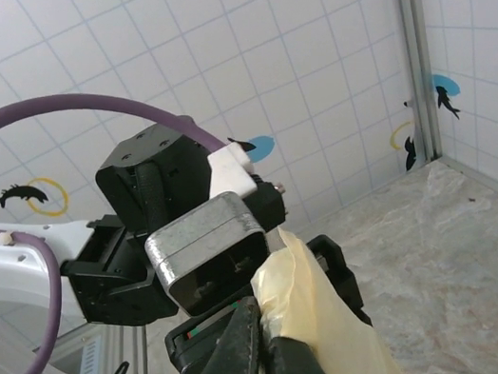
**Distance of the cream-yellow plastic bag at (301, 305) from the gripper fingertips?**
around 26 millimeters

